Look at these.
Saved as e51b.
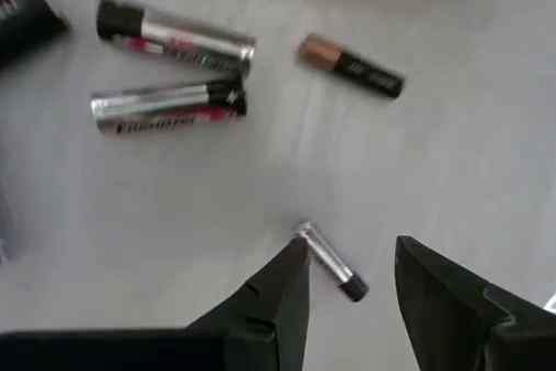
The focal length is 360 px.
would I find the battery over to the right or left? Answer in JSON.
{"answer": "left"}
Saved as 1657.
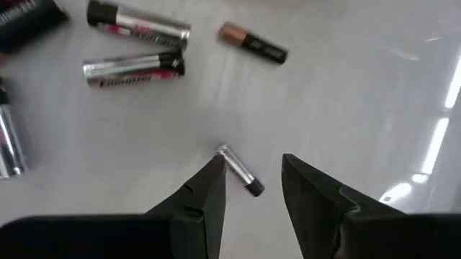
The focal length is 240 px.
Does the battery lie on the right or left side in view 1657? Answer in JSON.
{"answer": "left"}
